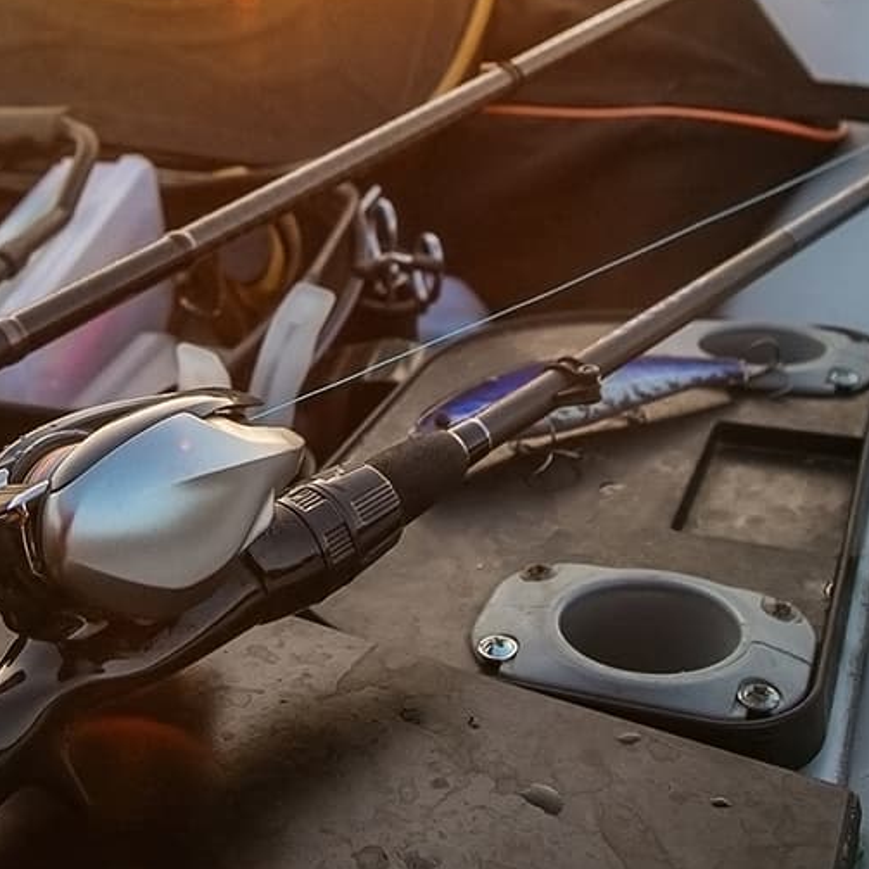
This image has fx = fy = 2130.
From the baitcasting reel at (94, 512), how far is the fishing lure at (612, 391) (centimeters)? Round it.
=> 23
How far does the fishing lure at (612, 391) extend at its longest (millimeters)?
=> 107
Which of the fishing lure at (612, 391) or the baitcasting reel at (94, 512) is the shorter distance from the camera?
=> baitcasting reel
